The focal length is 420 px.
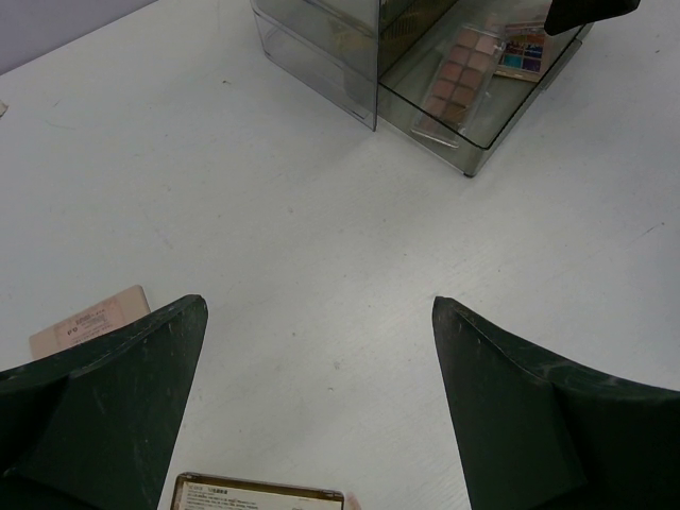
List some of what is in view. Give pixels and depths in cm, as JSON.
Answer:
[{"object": "pink palette", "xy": [90, 319], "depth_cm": 36.7}]

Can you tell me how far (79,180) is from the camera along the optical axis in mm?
429

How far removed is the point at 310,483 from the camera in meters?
0.317

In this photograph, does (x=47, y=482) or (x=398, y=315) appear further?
(x=398, y=315)

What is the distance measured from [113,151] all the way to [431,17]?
0.348m

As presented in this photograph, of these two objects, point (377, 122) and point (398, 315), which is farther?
point (377, 122)

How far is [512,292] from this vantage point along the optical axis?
35.7cm

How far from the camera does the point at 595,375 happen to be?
3.12 inches

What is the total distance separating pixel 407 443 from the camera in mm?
322

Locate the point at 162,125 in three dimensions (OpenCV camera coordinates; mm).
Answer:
(-182, -143, 445)

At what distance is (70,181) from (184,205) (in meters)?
0.131

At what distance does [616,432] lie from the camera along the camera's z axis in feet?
0.172

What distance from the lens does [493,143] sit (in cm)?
35.9

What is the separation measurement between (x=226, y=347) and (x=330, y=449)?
0.394ft

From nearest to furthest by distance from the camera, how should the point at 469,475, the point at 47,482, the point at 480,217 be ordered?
the point at 47,482
the point at 469,475
the point at 480,217

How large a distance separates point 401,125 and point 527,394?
0.368 m

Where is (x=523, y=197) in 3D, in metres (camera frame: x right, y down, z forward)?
(0.178, -0.058, 0.387)

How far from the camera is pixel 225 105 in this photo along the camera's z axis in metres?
0.448
